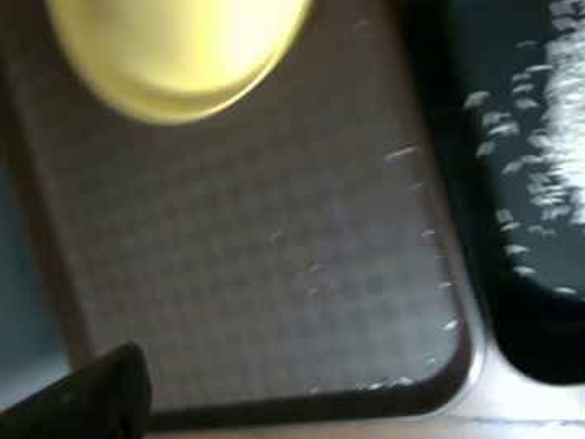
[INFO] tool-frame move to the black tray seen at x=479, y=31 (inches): 2.1 to the right, 1.6 up, 7.3 forward
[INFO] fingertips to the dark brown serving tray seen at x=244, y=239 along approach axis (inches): 8.1
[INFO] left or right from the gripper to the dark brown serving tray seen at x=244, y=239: left
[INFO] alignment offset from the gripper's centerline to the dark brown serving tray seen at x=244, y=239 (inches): 2.9 to the left, 3.2 down
